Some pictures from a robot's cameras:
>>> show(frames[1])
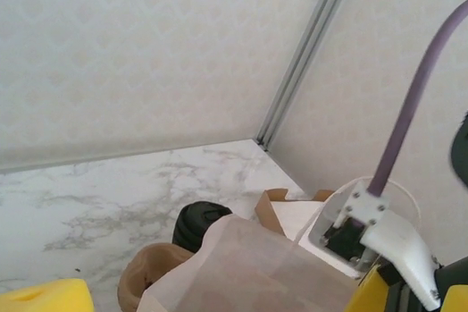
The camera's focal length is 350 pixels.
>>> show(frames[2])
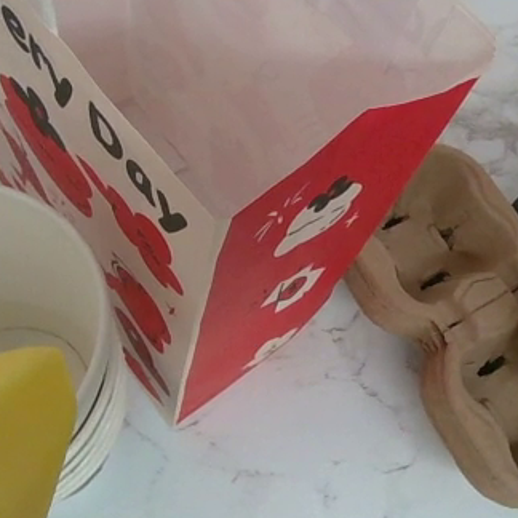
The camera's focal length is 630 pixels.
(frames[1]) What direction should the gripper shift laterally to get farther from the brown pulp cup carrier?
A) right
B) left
A)
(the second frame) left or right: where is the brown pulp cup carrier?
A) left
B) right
B)
